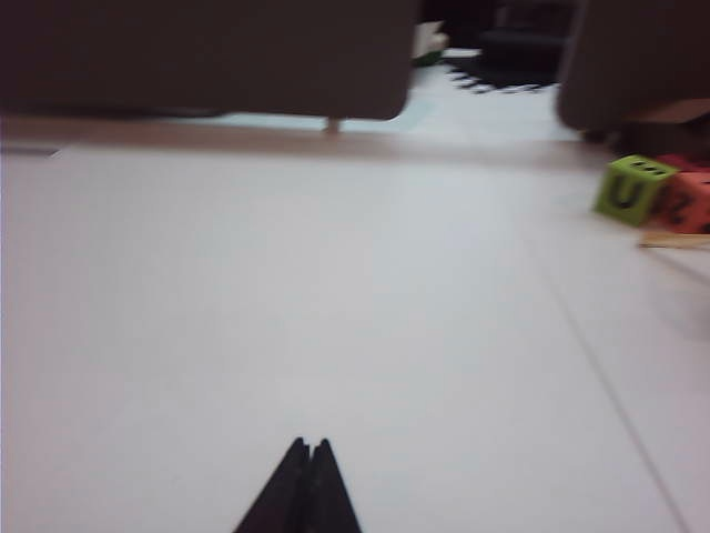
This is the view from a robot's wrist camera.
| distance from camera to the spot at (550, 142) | 733 mm |
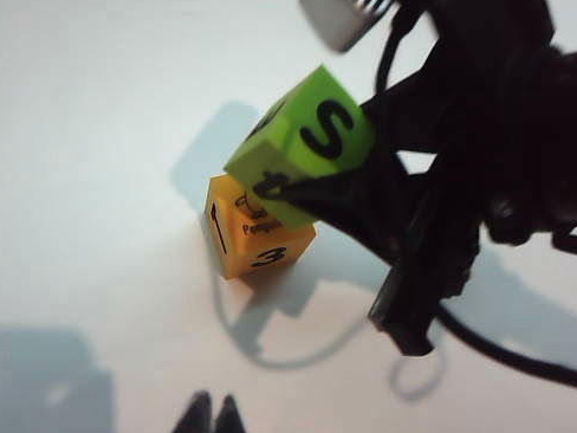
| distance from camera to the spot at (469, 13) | 166 mm |
